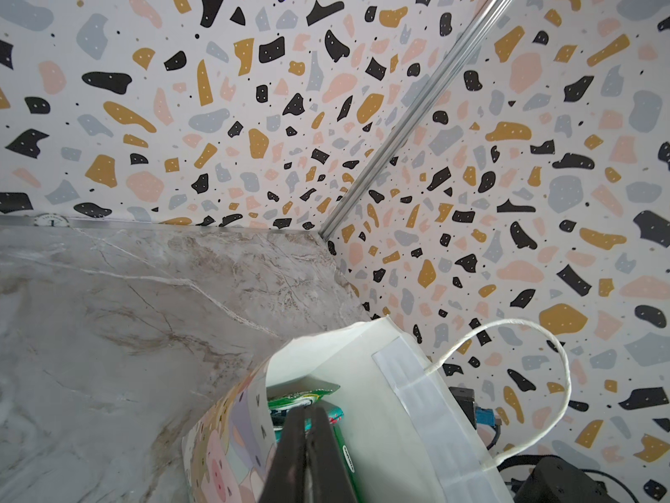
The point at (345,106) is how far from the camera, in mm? 577
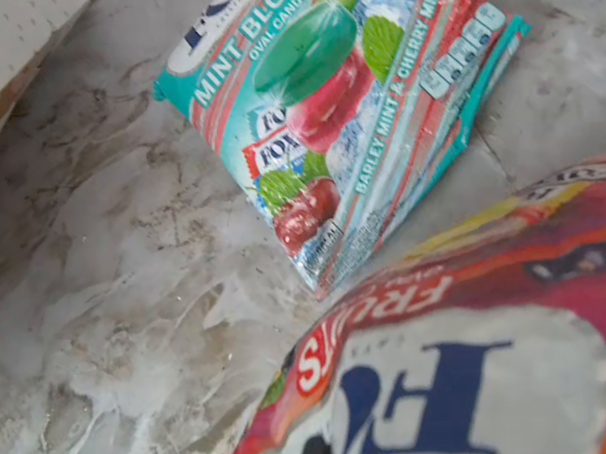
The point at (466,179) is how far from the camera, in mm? 223
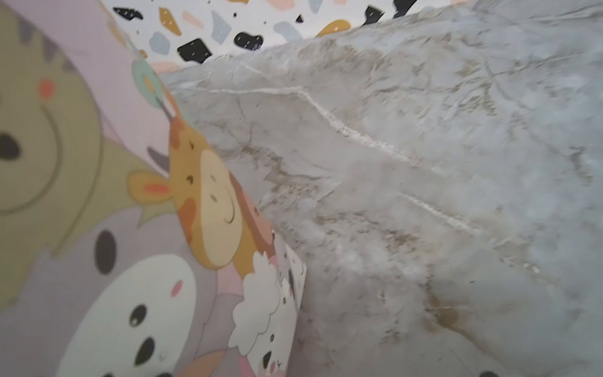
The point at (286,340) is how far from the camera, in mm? 173
